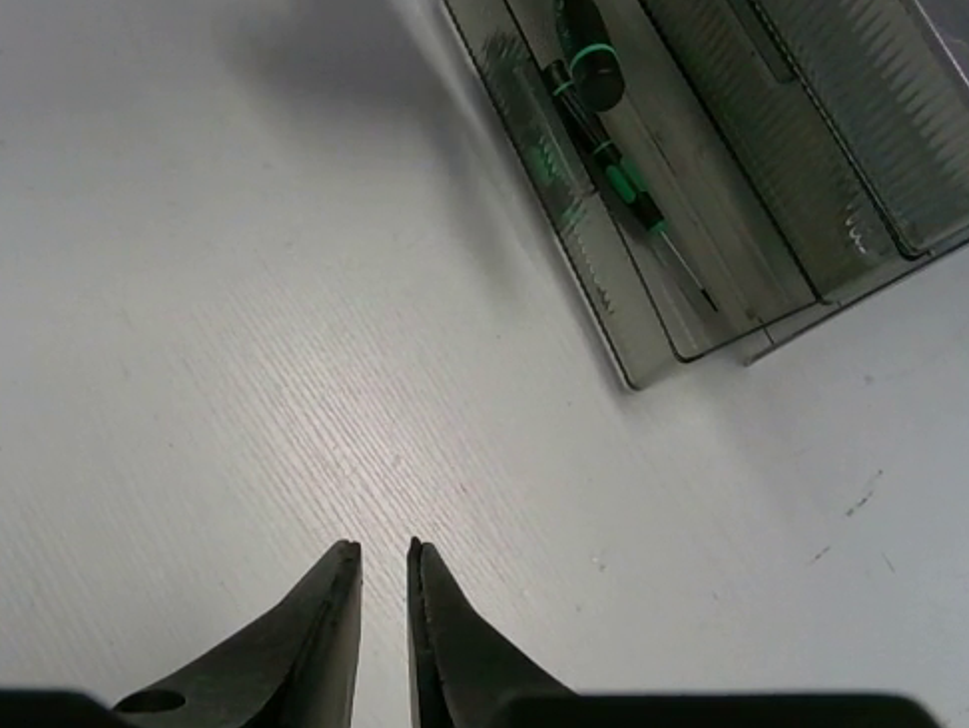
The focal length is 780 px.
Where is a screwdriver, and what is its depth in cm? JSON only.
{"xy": [587, 132], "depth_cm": 38.1}
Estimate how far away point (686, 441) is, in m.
0.386
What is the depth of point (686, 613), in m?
0.369
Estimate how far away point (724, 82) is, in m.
0.338
